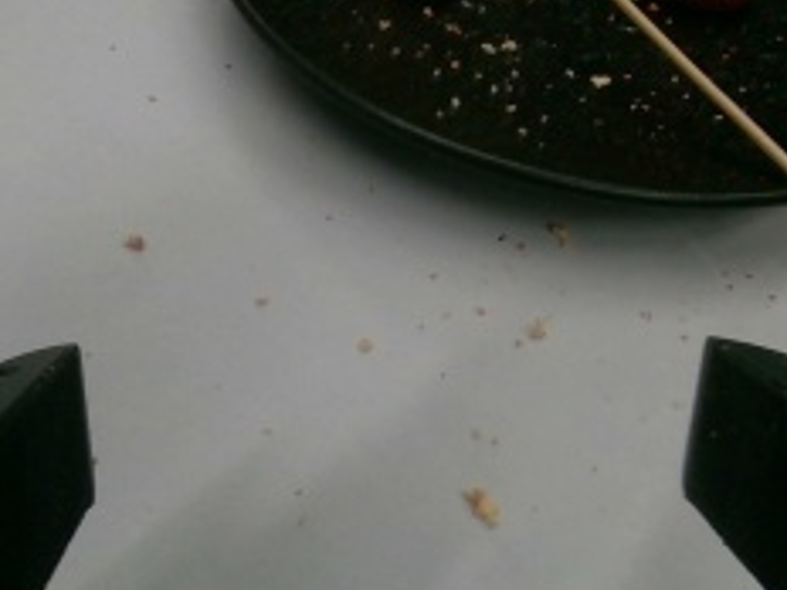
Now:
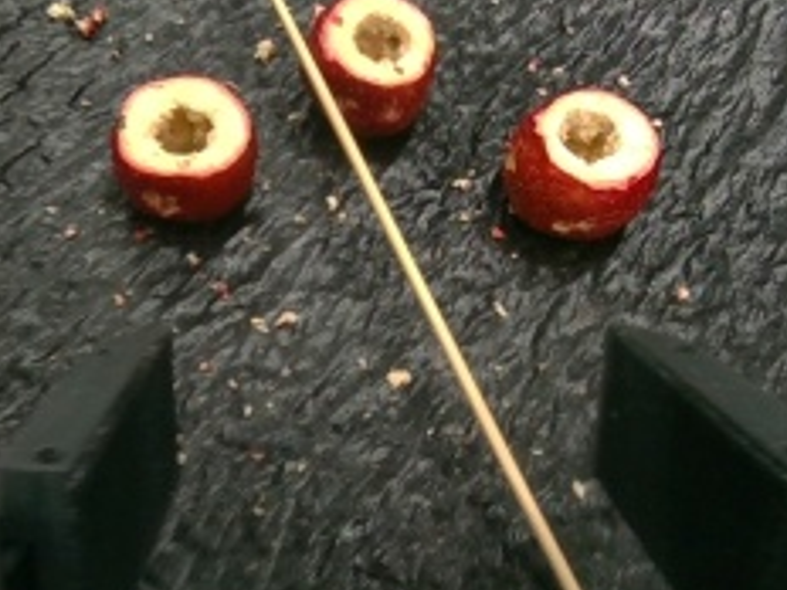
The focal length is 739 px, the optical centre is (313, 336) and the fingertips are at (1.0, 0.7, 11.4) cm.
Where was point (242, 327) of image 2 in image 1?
[468, 51]
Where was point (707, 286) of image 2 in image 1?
out of view
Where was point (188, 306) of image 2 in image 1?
[427, 38]
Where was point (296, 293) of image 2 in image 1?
[507, 34]
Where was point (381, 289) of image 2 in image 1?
[571, 36]
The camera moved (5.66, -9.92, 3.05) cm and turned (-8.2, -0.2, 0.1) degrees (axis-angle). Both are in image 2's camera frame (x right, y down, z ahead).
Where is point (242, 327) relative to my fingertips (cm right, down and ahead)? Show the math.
Same point in image 1: (468, 51)
Lens distortion: small
With the camera's turn undone = (468, 51) rotated by (8.2, 0.2, -0.1) degrees = (481, -79)
Disparity in y = -79 − 327 = -406 px
Pixels from centre = -79 − 336 = -415 px
Depth = (focal length × move down − pixels from centre × move ahead) / disparity = (739 × (-9.92) − (-415) × 3.05) / (-406) = (-7330.88 − (-1265.75)) / (-406) = -6065.13 / (-406) = 14.9 cm
Right of the camera = (x − centre x) × depth / focal length = (242 − 313) × 14.9 / 739 = -1.4 cm
Down from the camera = (y − centre y) × depth / focal length = (327 − 336) × 14.9 / 739 = -0.2 cm
From the fingertips = (right, down, depth) − fingertips = (-1.4, -0.2, 14.9) − (1.0, 0.7, 11.4) = (-2.4, -0.9, 3.5) cm
If I closed now, would that point be between the fingertips? no
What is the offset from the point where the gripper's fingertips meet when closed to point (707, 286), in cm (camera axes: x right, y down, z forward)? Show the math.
Same point in image 1: out of view, so can't triangulate
Estimated depth ≈ 15.3 cm
Right of the camera = (x − centre x) × depth / focal length = (707 − 313) × 15.3 / 739 = 8.2 cm
Down from the camera = (y − centre y) × depth / focal length = (286 − 336) × 15.3 / 739 = -1.0 cm
From the fingertips = (right, down, depth) − fingertips = (8.2, -1.0, 15.3) − (1.0, 0.7, 11.4) = (7.2, -1.7, 3.9) cm
If I closed now, would that point be between the fingertips? no
